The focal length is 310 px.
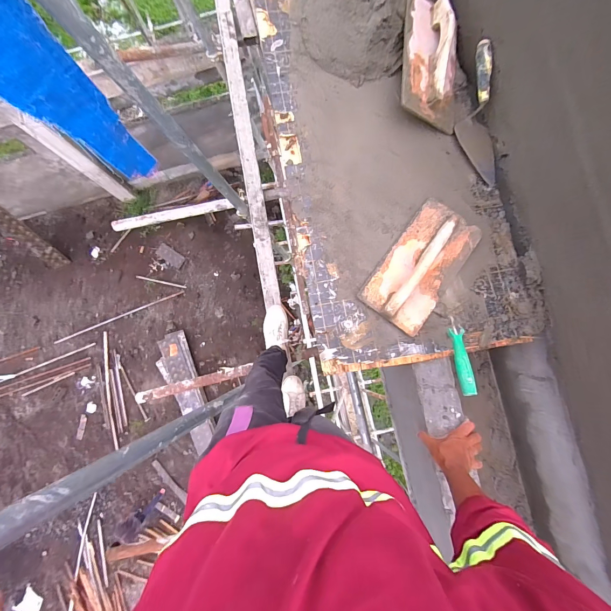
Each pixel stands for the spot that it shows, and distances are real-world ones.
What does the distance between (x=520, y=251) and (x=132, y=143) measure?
1130 millimetres

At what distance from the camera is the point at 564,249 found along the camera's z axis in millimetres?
623

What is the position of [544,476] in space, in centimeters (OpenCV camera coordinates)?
(65.0, 46.3, 84.2)

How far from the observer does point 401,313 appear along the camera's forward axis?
68.7 centimetres

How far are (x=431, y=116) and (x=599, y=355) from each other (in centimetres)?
60.7

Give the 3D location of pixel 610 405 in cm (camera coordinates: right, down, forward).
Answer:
(58.5, 19.3, 59.6)

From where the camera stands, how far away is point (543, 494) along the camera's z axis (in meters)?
0.865

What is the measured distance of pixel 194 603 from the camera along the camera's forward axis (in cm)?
22.6

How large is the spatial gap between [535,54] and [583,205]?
308mm

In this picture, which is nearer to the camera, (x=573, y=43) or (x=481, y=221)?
(x=573, y=43)

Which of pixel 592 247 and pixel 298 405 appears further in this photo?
pixel 298 405

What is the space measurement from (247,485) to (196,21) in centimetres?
184.2

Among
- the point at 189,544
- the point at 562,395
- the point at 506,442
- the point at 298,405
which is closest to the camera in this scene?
the point at 189,544

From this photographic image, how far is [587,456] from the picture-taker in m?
0.677

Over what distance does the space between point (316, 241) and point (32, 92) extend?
2.284 feet

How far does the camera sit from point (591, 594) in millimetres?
250

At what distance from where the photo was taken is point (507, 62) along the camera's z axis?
666 mm

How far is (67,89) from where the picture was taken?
28.55 inches

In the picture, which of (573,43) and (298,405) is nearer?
(573,43)

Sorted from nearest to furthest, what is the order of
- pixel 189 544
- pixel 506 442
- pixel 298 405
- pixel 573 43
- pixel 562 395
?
pixel 189 544
pixel 573 43
pixel 562 395
pixel 506 442
pixel 298 405

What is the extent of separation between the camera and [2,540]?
0.408 metres

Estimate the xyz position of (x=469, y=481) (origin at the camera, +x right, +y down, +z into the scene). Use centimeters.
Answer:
(29.6, 31.8, 55.9)

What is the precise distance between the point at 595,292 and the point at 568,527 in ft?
2.108
